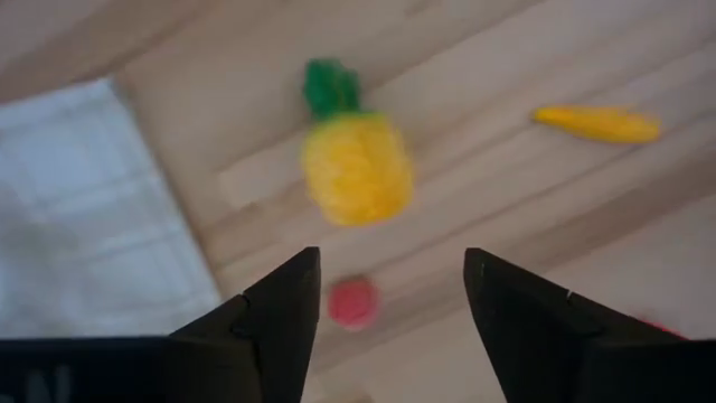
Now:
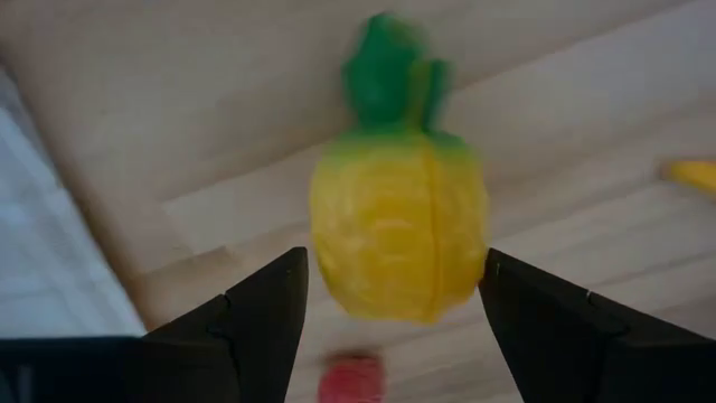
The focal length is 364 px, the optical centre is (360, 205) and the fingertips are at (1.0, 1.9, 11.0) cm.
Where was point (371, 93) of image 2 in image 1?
[318, 97]
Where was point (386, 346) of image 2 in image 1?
[373, 272]
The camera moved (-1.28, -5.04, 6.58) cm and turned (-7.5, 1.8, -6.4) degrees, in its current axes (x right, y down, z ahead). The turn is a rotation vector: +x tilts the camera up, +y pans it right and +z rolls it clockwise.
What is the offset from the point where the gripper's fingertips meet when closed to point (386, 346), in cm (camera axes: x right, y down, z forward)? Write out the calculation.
Match in image 1: (373, 272)
Lens distortion: small
With the camera's turn undone = (373, 272) rotated by (7.5, -1.8, 6.4) degrees = (357, 224)
Shift in y = 224 − 346 = -122 px
Pixels from centre = 224 − 205 = 19 px
Depth = (focal length × move down − pixels from centre × move ahead) / shift = (364 × (-5.04) − 19 × 6.58) / (-122) = (-1834.56 − 125.02) / (-122) = -1959.58 / (-122) = 16.1 cm
Right of the camera = (x − centre x) × depth / focal length = (386 − 360) × 16.1 / 364 = 1.2 cm
Down from the camera = (y − centre y) × depth / focal length = (346 − 205) × 16.1 / 364 = 6.2 cm
Offset = (right, down, depth) − fingertips = (1.2, 6.2, 16.1) − (1.0, 1.9, 11.0) = (0.2, 4.3, 5.1) cm
Between the fingers? no
